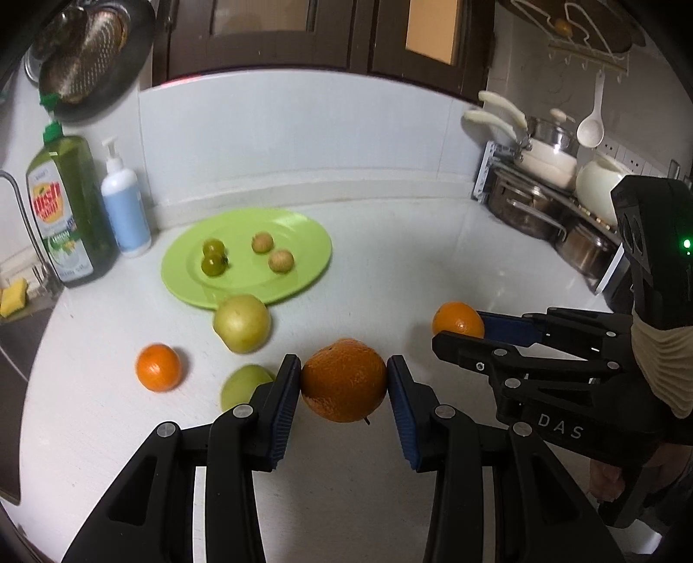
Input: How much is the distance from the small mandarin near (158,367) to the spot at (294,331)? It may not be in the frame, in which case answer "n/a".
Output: ~5.1in
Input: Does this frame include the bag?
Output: no
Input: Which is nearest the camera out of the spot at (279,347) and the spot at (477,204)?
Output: the spot at (279,347)
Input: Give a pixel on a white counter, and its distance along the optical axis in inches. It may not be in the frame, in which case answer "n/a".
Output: (390,269), 13.3in
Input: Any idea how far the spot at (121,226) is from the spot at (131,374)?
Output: ~8.9in
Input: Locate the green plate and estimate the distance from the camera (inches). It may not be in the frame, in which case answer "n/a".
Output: (303,234), 14.1in
